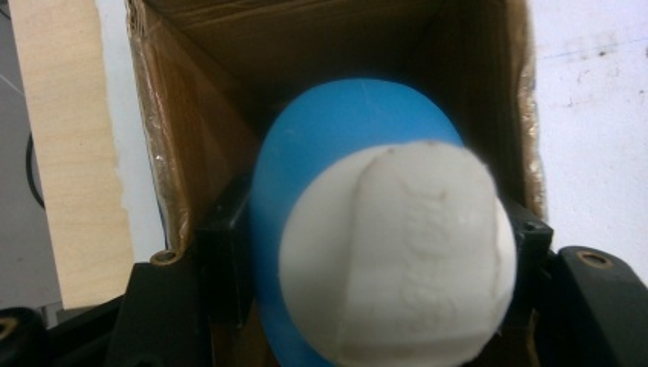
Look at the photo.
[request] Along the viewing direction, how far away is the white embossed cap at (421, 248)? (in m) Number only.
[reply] 0.057
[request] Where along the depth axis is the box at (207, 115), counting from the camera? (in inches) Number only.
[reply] 4.7
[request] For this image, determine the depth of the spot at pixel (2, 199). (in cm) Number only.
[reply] 97.3
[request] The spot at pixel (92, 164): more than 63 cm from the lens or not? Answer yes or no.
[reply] No
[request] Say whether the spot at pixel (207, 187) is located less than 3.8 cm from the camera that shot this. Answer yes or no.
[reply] No
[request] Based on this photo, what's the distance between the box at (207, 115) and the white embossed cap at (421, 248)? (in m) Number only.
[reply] 0.092
